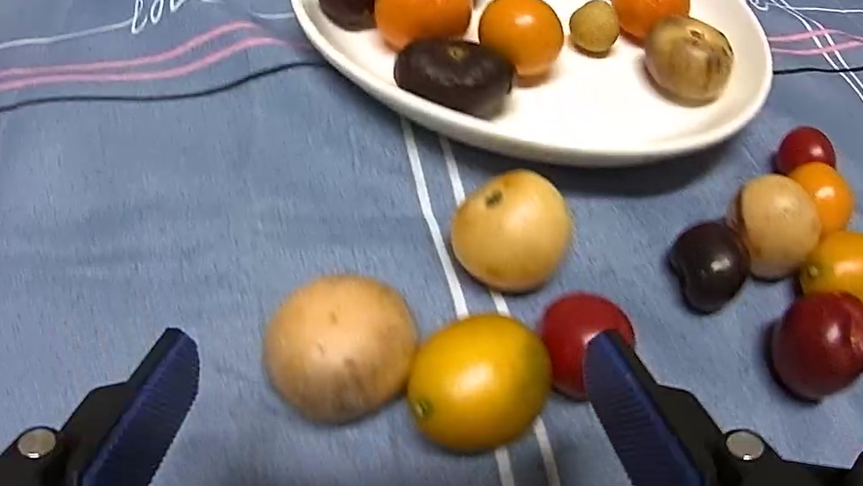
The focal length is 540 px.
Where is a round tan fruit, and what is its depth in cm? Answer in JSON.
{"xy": [343, 339], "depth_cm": 13.7}
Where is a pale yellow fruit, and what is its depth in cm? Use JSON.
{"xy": [512, 228], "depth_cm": 15.8}
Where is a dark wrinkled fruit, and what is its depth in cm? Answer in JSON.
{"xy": [455, 74], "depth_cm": 20.4}
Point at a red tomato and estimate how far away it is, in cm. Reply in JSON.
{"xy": [576, 319], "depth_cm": 14.3}
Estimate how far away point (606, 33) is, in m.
0.244
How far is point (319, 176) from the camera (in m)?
0.210
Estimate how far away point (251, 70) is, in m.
0.241
